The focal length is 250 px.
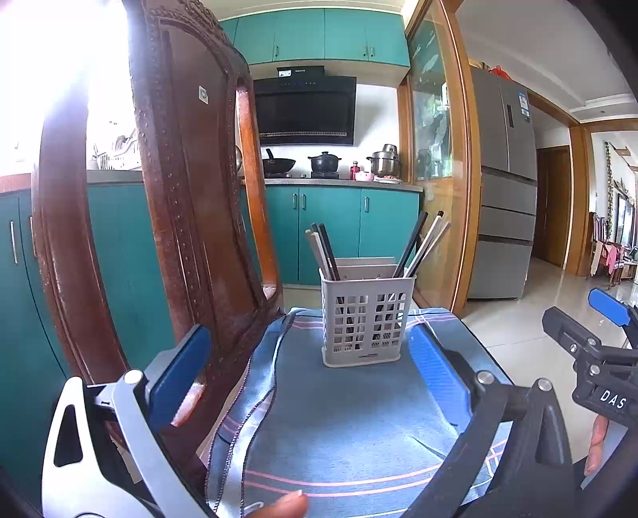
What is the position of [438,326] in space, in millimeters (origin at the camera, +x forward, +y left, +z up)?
(447, -271, -141)

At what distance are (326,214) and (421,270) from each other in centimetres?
76.2

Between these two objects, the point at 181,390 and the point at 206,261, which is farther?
the point at 206,261

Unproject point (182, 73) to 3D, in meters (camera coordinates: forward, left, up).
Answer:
(0.191, 0.144, 0.211)

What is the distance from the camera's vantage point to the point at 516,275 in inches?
56.32

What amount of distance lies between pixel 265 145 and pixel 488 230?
6.209 feet

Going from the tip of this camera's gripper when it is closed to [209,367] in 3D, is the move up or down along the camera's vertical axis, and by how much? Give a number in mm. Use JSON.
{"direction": "down", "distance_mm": 77}

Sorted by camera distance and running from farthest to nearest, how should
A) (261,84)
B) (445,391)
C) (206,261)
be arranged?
(261,84), (206,261), (445,391)

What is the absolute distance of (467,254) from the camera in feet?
3.291

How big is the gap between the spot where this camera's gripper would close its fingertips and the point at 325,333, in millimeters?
248

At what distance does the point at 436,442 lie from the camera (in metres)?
0.199

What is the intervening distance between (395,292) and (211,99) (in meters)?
0.381

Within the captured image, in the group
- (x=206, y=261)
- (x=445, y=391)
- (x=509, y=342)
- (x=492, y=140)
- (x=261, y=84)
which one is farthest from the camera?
(x=261, y=84)

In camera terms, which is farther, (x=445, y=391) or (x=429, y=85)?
(x=429, y=85)

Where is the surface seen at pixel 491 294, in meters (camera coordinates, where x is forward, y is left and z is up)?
(1.489, -1.398, -0.273)

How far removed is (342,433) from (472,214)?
110.4cm

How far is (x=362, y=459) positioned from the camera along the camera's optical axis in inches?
7.65

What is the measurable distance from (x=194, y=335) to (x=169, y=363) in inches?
0.88

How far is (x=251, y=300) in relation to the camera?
35.4 centimetres

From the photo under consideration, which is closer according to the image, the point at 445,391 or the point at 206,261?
the point at 445,391

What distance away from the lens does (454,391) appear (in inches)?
2.63

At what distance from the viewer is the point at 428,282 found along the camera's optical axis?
1427mm

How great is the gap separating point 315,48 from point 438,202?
1.463m

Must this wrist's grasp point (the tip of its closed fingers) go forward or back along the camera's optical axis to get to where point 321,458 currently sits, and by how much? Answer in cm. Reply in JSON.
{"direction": "forward", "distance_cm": 6.9}

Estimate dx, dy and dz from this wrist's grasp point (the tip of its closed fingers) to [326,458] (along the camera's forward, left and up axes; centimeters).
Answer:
(6.8, -1.9, -18.1)

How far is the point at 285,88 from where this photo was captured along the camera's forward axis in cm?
156.7

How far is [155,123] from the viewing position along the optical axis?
0.168 meters
